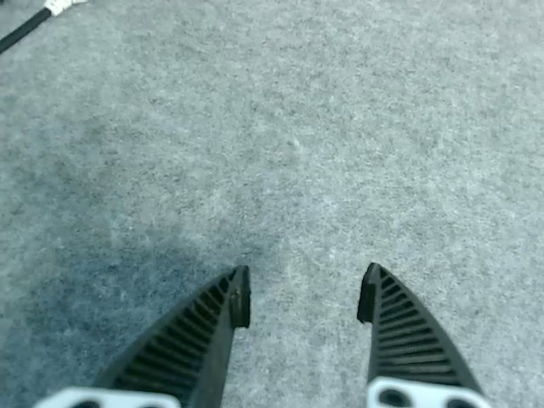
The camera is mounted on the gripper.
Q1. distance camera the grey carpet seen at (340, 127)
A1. 224 millimetres

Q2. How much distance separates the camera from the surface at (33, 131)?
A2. 194 millimetres

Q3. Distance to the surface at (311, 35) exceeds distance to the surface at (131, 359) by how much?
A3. 172 millimetres

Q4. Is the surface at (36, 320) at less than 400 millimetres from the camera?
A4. yep

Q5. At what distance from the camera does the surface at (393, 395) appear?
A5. 76 millimetres

